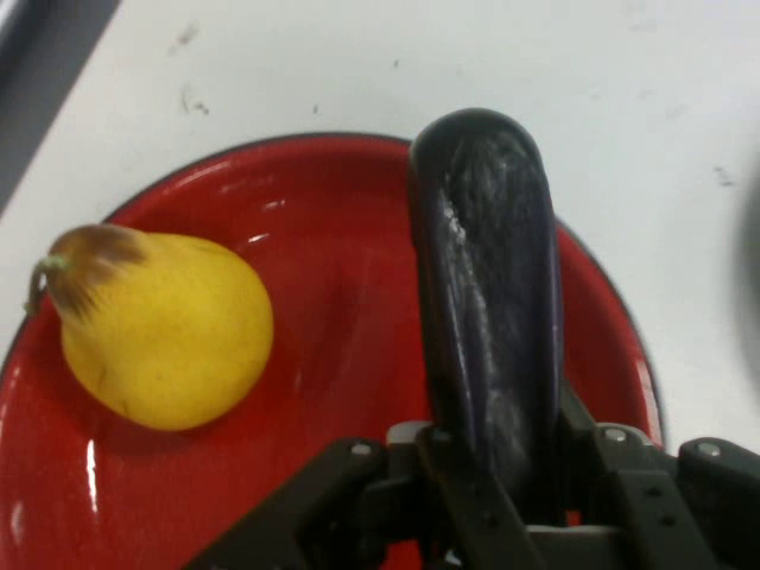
More than 7 centimeters wide: is that true of the yellow pear?
A) Yes
B) No
A
What's the distance from my viewpoint to the yellow pear?
A) 115.3 centimeters
B) 54.3 centimeters
C) 25.6 centimeters
C
